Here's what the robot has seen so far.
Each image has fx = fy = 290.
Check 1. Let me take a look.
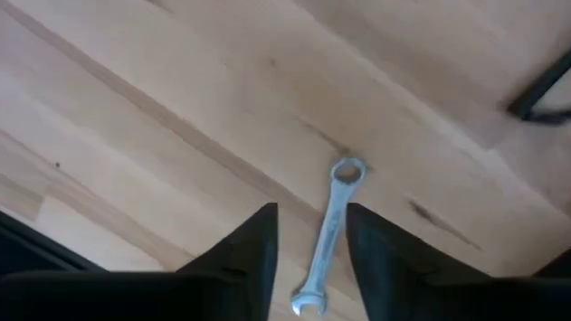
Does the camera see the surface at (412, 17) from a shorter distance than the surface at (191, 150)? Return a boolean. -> True
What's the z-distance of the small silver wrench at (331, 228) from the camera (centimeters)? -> Approximately 18.5 centimeters
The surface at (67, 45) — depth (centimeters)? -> Approximately 16.2 centimeters
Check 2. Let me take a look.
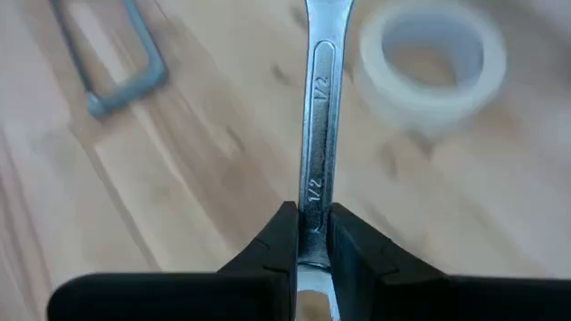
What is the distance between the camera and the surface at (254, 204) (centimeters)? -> Approximately 23.0 centimeters
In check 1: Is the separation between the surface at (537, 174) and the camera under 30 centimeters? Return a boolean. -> True
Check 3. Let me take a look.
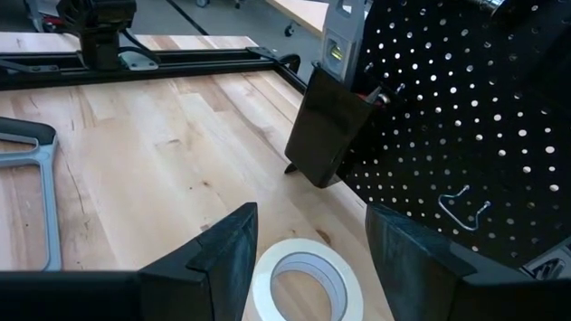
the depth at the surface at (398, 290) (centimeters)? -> Approximately 8.1 centimeters
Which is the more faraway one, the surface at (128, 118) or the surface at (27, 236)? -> The surface at (128, 118)
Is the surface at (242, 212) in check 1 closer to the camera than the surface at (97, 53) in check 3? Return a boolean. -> True
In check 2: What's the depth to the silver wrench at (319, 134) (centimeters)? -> Approximately 9.3 centimeters
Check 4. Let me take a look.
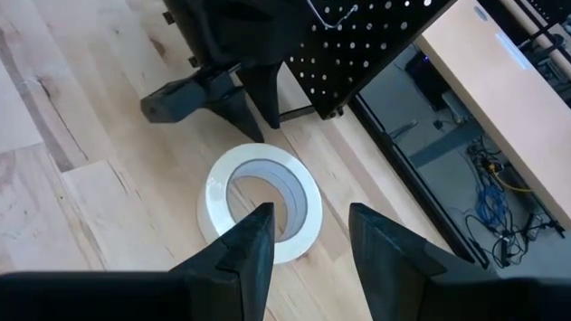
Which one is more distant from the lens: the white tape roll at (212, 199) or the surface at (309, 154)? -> The surface at (309, 154)
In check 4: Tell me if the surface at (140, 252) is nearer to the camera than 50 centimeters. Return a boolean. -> True
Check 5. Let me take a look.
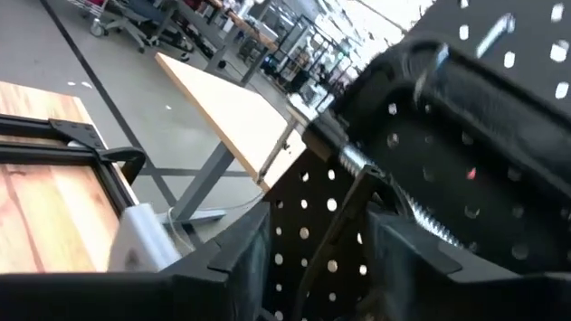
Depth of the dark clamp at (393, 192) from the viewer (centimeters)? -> Approximately 13.7 centimeters
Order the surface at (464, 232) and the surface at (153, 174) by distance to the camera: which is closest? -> The surface at (464, 232)
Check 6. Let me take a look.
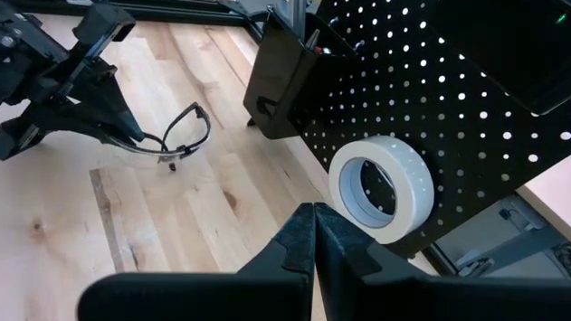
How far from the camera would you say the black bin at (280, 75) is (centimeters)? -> Approximately 33.3 centimeters
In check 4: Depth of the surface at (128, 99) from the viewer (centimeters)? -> Approximately 28.6 centimeters
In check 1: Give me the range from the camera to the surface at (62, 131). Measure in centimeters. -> Approximately 18.1 centimeters
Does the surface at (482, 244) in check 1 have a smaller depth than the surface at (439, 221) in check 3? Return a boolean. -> True
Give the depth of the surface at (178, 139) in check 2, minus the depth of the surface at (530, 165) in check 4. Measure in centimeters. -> -46.0 centimeters
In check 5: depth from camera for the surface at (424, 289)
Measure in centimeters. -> Approximately 6.4 centimeters
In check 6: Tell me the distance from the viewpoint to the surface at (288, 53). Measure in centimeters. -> Approximately 31.3 centimeters
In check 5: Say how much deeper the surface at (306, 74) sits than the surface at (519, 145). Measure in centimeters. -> Approximately 461.8 centimeters
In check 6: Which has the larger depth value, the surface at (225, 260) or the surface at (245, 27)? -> The surface at (245, 27)
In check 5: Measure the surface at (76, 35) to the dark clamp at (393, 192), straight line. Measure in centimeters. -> Approximately 336.0 centimeters
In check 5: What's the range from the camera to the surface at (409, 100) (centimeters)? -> Approximately 14.3 centimeters
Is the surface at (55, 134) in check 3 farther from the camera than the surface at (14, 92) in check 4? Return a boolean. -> True
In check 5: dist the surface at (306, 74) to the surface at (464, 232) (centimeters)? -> Approximately 481.4 centimeters
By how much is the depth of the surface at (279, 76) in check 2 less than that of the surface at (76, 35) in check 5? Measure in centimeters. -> 235.7 centimeters
